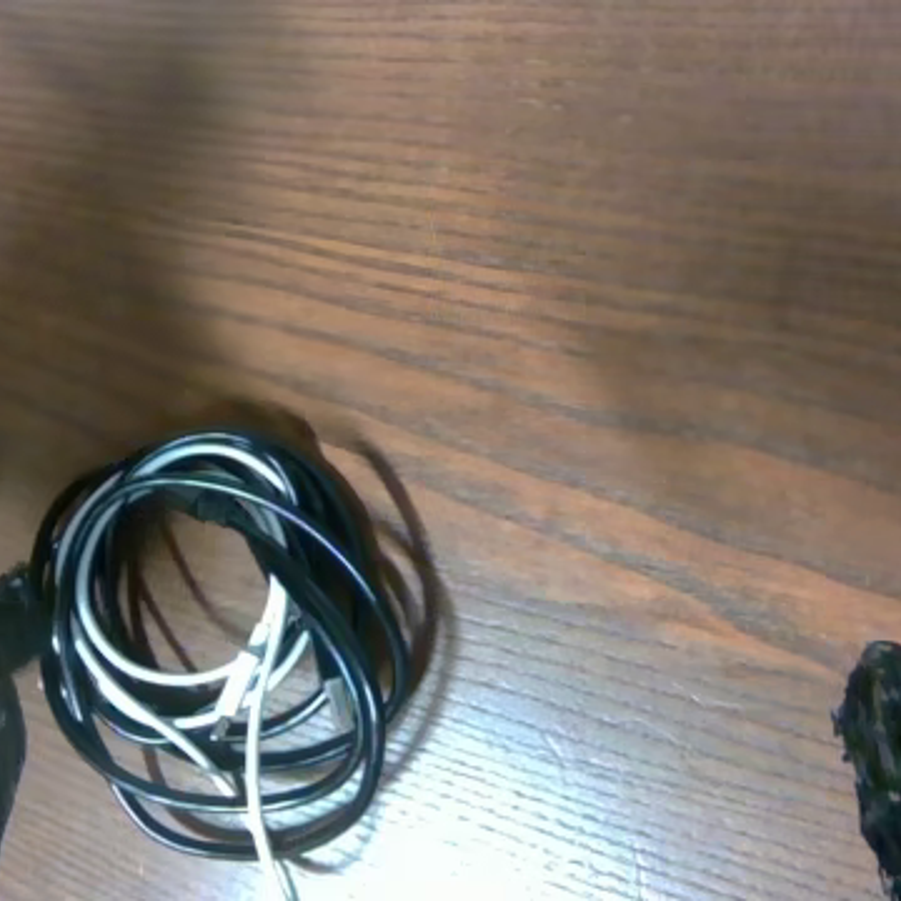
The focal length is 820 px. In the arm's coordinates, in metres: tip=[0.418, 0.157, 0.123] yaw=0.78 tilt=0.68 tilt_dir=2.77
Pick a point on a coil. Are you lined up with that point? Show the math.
Coil: at (239, 636)
Spot straight below the gripper: (572, 662)
Gap right in the picture ≈ -0.102 m
Gap up in the picture ≈ 0.005 m
Picture right, in the arm's axes = (cos(yaw), sin(yaw)) = (cos(0.78), sin(0.78)) = (0.711, 0.703)
Picture up, in the arm's axes = (-sin(yaw), cos(yaw)) = (-0.703, 0.711)
Move = gap right × picture right + gap up × picture up = -0.102 × (0.711, 0.703) + 0.005 × (-0.703, 0.711) = (-0.076, -0.068) m
New position = tip + move = (0.418, 0.157) + (-0.076, -0.068) = (0.342, 0.089) m
Distance to move = √((-0.076)² + (-0.068)²) = 0.102 m
Lined up (within 0.02 m)? 0.102 ≥ 0.02, so no
